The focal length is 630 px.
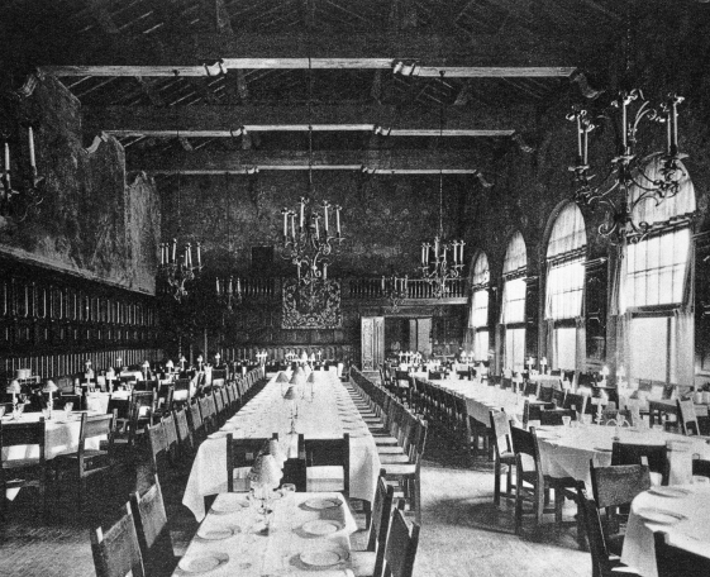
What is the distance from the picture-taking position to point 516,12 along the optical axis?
9736 mm

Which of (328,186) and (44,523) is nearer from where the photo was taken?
(44,523)

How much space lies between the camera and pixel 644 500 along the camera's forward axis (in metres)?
3.19

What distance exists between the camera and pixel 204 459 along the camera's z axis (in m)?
4.65

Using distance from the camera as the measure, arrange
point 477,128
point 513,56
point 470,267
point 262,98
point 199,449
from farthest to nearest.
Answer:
point 470,267 → point 262,98 → point 477,128 → point 513,56 → point 199,449

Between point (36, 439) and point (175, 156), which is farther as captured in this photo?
point (175, 156)

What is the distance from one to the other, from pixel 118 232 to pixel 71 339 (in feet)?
13.2

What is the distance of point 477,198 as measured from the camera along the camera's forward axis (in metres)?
18.2

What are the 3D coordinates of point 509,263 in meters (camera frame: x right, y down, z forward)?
(3.78, -0.60, 15.55)

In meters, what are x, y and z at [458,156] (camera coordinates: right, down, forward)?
(2.58, -3.29, 15.81)

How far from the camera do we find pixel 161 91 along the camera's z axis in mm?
13720

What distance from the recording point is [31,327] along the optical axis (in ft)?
31.5

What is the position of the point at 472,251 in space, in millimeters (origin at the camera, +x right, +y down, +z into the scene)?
(3456, -1095, 18651)

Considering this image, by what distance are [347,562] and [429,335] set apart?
1742 cm

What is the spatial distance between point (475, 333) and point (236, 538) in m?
16.1

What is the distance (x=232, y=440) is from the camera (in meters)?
4.34

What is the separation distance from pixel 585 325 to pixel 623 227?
19.4 feet

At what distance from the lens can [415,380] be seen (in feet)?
35.9

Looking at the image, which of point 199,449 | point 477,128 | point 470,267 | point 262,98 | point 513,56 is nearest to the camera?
point 199,449

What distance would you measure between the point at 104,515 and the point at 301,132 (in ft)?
48.6

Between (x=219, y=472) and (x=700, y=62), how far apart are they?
6.99 m

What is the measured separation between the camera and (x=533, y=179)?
1353 centimetres

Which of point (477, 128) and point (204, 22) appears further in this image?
point (477, 128)
